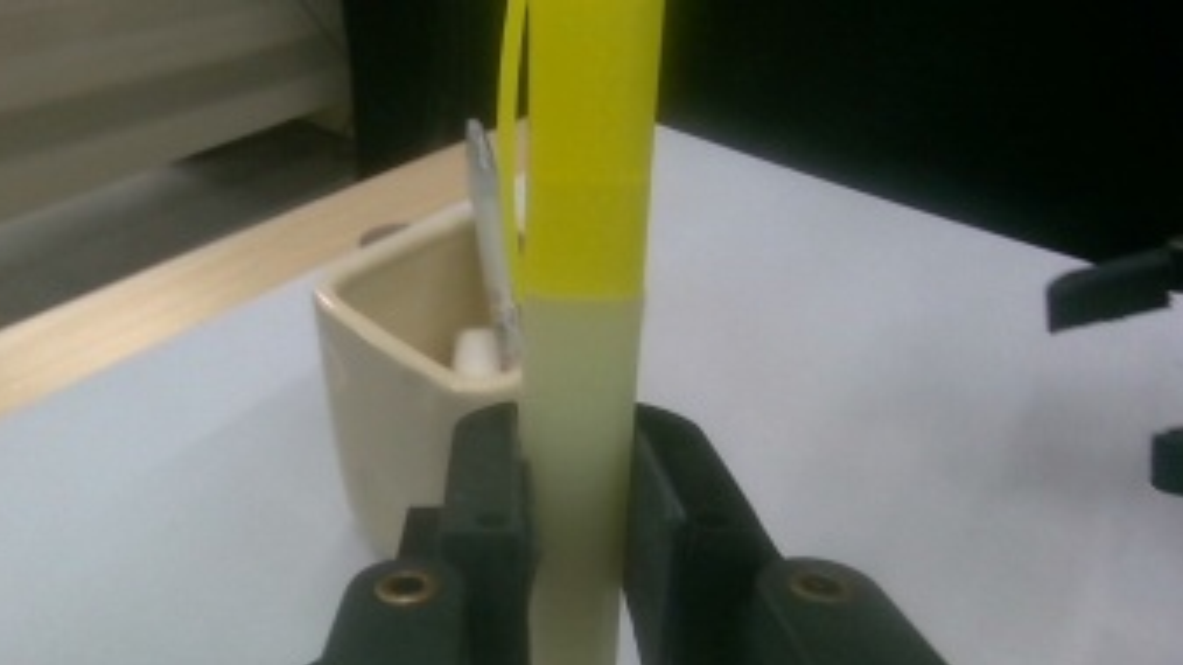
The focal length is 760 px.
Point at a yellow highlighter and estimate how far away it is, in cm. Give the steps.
Position in the image: (575, 260)
Edge pixels: (522, 398), (631, 405)
Size in pixels = √((631 − 522)² + (405 − 398)²) = 109 px
Real size ≈ 1.3 cm
Depth = focal length × real size ÷ size in pixels = 760 × 1.3 ÷ 109 = 9.1 cm
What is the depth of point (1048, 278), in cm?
45.1
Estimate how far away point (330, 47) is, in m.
1.758
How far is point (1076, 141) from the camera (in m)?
0.652
